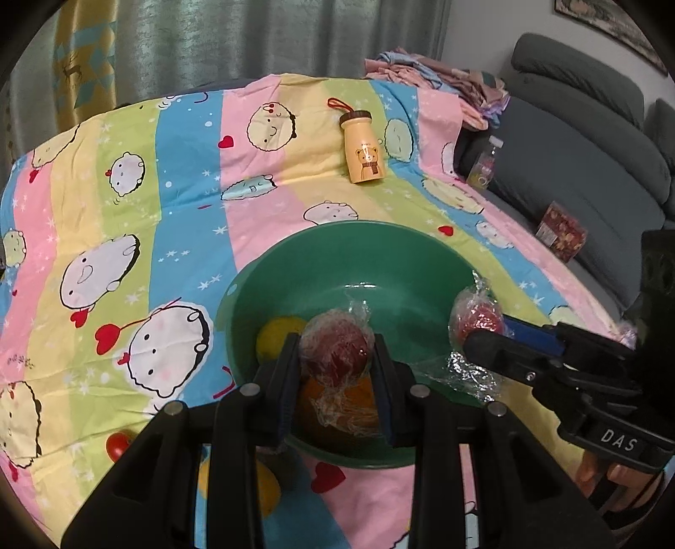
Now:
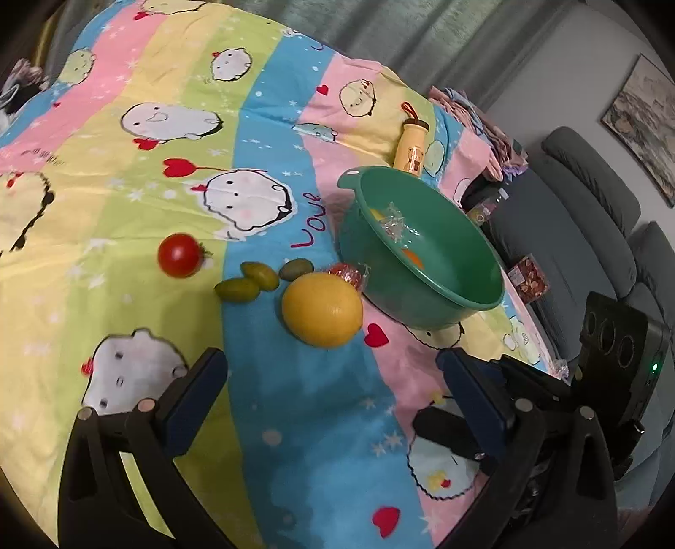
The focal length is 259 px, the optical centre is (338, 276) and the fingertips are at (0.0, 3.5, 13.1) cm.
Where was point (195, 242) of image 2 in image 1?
[127, 436]
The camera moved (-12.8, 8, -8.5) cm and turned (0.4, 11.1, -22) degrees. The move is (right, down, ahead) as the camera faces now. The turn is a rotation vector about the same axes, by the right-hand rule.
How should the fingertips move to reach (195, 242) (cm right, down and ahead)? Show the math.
In image 1: (127, 436)
Lens distortion: too large to triangulate
Depth by eye ≈ 16.5 cm
Right of the camera ≈ -10.3 cm
Down from the camera ≈ -2.4 cm
From the fingertips = (right, down, depth) - fingertips = (-10.3, -2.4, 16.5) - (0.0, 3.5, 13.1) = (-10.3, -5.9, 3.4) cm
Is that point where the fingertips would close? no
